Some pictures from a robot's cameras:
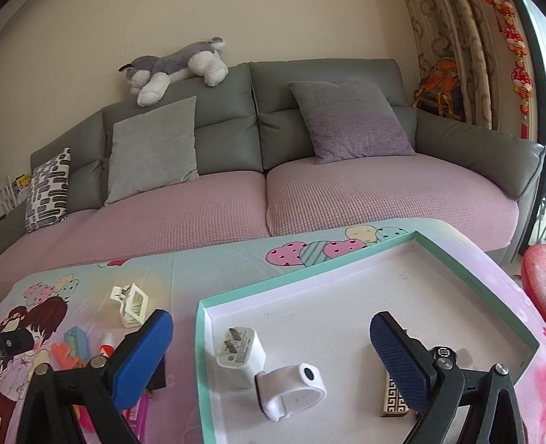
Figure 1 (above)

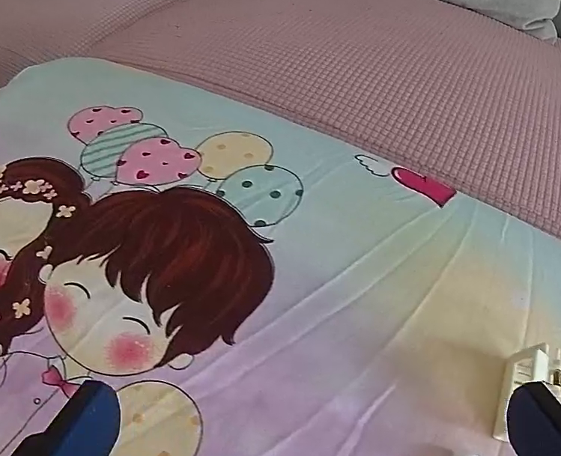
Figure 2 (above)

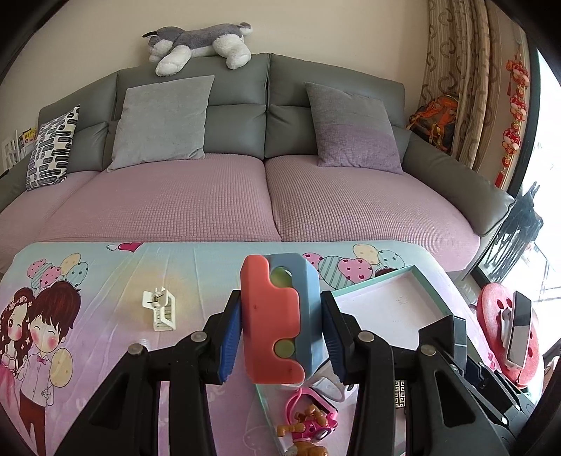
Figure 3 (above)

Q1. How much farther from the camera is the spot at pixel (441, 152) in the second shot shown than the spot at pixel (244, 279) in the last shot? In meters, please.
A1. 0.277 m

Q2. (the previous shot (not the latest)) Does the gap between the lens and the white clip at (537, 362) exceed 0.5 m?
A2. no

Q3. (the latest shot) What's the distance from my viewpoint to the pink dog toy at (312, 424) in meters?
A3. approx. 0.142 m

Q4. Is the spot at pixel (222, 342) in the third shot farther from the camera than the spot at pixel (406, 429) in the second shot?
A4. no

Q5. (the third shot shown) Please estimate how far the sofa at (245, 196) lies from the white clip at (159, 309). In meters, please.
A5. approx. 0.367 m

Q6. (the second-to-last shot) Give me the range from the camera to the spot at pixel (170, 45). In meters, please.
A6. approx. 0.507 m

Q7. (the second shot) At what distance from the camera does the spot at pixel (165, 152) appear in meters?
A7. approx. 0.348 m

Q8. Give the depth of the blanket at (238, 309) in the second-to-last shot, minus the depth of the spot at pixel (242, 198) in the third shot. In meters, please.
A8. -0.262 m

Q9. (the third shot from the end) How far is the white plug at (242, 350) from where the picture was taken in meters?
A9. approx. 0.164 m

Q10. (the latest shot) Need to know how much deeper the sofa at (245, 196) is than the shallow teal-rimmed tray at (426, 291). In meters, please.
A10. approx. 0.238 m

